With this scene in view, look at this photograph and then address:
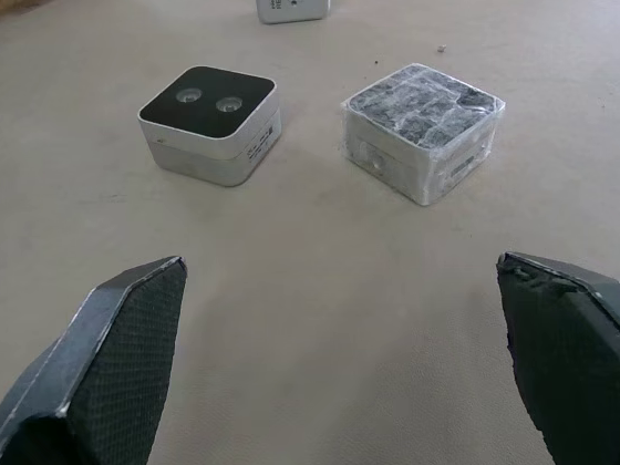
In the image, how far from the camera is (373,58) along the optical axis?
0.215 metres

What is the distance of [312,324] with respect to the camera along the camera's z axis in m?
0.117

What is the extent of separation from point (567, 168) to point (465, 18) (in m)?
0.124

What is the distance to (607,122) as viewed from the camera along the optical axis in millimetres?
172

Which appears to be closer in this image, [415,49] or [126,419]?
[126,419]

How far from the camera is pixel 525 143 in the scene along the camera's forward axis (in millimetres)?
167

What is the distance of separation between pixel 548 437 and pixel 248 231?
9.7 centimetres

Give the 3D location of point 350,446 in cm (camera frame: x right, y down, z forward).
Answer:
(0.9, 4.8, 9.7)

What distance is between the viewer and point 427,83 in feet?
0.521

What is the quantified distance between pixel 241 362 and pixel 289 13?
0.201 meters

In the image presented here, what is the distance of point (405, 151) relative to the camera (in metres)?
0.140

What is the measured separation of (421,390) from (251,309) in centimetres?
4.8

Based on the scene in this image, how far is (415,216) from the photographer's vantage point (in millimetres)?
145

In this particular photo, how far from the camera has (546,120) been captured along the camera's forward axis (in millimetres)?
175

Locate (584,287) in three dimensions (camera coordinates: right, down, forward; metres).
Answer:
(0.045, 0.009, 0.073)

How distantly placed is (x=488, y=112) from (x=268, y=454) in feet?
0.402

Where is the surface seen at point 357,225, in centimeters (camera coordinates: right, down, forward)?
(1.5, -0.2, 14.3)

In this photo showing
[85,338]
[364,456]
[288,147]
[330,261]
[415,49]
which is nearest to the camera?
[85,338]

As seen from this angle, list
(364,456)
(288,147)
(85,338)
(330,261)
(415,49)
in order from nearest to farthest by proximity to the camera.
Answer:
(85,338), (364,456), (330,261), (288,147), (415,49)

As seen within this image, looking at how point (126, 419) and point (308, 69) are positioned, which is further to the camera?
point (308, 69)

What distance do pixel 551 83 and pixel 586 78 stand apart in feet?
0.053

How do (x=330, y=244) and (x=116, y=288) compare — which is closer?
(x=116, y=288)

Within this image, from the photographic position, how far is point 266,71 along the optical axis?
0.688 feet
